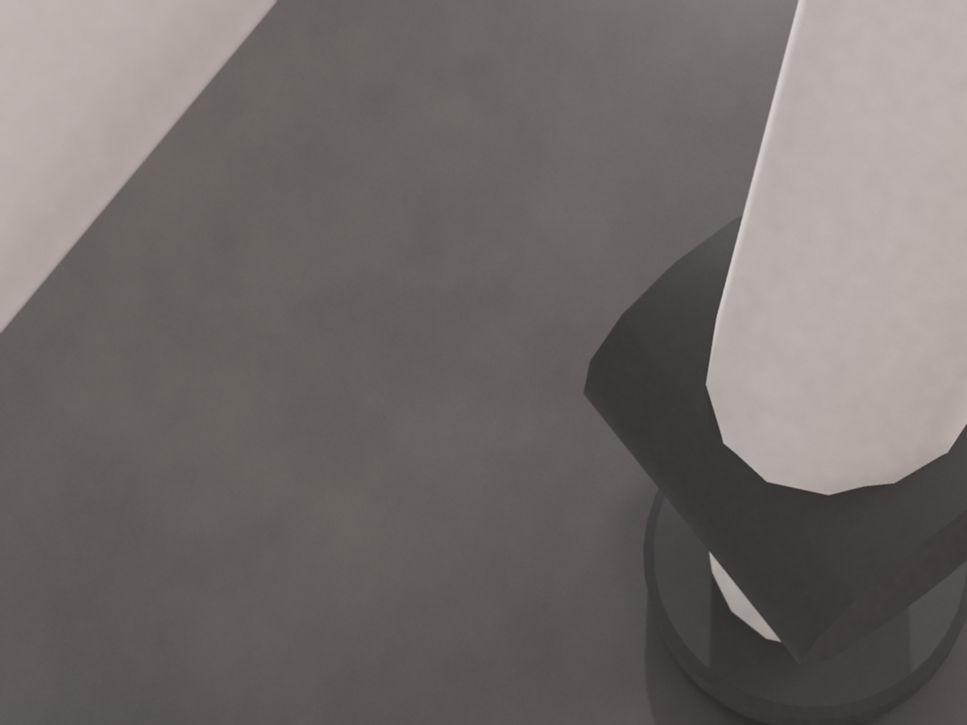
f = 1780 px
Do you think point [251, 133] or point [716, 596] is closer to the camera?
point [716, 596]
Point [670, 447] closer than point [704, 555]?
yep
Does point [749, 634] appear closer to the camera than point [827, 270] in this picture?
nope
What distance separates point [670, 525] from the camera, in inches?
approx. 25.7 in
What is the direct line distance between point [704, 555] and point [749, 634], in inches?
approx. 1.3 in
